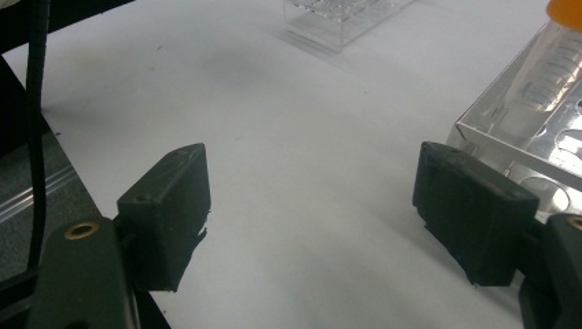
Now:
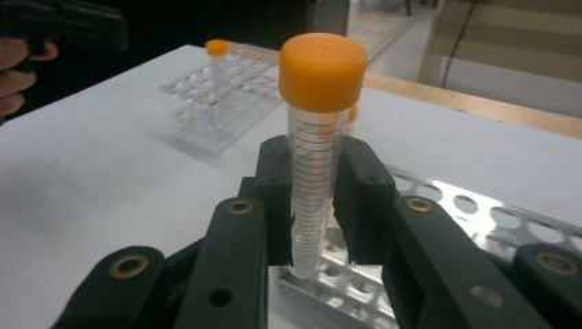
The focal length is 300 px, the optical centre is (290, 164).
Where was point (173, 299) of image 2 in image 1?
on the gripper
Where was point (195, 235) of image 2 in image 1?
[311, 138]
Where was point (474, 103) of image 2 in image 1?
out of view
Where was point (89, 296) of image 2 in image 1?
on the gripper
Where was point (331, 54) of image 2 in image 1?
moved
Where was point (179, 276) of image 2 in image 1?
on the gripper
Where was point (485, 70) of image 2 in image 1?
out of view
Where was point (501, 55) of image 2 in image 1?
out of view
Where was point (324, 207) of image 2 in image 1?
moved
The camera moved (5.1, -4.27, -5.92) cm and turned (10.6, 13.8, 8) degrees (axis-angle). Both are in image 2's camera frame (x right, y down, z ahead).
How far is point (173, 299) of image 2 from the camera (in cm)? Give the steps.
Match in image 1: it moves with the camera, so can't triangulate
Depth ≈ 6.1 cm
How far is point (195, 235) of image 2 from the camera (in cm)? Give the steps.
Match in image 1: (311, 138)
Lens distortion: small
Corrected for the turn = (311, 138) rotated by (-10.6, -13.8, -8) degrees = (238, 196)
Parallax in x = 238 - 195 = 43 px
Pixels from centre = 238 - 290 = -52 px
Depth = (focal length * move right - pixels from centre * move ahead) / parallax = (300 * 5.1 - (-52) * (-5.92)) / 43 = (1530 - 307.84) / 43 = 1222.16 / 43 = 28.4 cm
